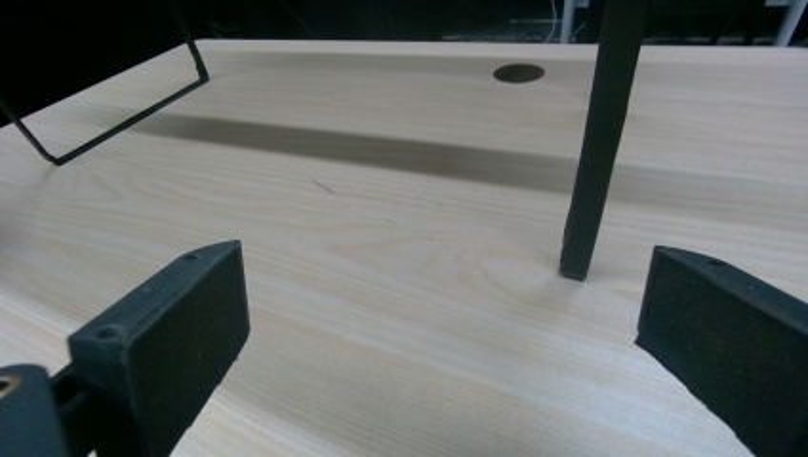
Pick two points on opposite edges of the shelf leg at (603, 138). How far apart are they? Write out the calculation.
Physical span ≈ 1.2 cm
Edge pixels: (584, 135), (618, 141)
Span in pixels = √((618 - 584)² + (141 - 135)²) = 35 px
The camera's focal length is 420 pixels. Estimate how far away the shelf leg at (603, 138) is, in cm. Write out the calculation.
Distance = focal length · physical span / span in pixels = 420 · 1.2 / 35 = 14.4 cm
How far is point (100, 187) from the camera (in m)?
0.33
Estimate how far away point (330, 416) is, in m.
0.17
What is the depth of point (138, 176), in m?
0.33
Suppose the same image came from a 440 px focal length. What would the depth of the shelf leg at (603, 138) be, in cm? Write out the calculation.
Distance = focal length · physical span / span in pixels = 440 · 1.2 / 35 = 15.1 cm
